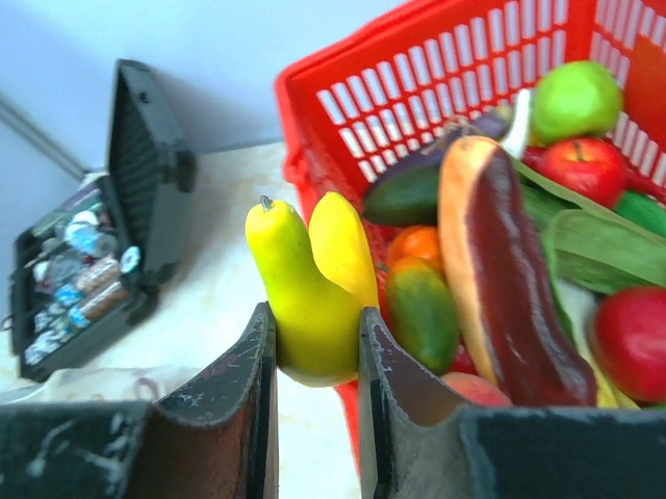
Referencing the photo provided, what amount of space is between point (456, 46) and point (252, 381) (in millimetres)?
430

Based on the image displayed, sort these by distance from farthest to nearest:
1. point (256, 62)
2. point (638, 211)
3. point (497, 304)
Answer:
point (256, 62), point (638, 211), point (497, 304)

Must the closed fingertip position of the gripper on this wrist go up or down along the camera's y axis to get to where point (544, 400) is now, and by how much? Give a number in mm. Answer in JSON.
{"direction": "down", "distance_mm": 79}

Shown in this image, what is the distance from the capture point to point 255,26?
0.635 metres

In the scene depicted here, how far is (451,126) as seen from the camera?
0.492 m

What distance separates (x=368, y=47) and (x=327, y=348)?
35.8cm

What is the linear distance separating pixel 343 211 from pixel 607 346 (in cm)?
22.3

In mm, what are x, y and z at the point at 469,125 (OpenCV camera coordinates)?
(145, -132, 476)

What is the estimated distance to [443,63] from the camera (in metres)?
0.441

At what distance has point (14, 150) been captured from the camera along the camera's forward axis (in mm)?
879

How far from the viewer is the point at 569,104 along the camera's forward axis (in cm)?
40.2

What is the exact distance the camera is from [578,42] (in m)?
0.435

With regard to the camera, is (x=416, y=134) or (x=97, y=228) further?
(x=97, y=228)

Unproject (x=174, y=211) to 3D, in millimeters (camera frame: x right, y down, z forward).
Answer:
(-199, -48, 566)

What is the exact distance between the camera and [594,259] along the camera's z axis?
1.116 ft

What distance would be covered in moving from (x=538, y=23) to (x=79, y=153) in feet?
3.013

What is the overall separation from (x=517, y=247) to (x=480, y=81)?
22.8 cm

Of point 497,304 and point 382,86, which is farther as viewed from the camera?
point 382,86

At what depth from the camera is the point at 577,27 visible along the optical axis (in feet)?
1.401

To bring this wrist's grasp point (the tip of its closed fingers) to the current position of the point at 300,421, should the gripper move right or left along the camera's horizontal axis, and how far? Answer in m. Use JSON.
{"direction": "left", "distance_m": 0.034}

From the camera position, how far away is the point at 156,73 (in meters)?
0.739

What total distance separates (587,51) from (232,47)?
1.561 ft

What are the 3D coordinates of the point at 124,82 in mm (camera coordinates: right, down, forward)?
(-340, -272, 733)

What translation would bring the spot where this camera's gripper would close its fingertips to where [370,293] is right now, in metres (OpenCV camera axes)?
(0.018, -0.003, 0.035)

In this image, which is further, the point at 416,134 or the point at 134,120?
the point at 134,120

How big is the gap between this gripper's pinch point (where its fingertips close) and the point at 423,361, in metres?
0.185

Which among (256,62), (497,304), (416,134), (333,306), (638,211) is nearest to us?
(333,306)
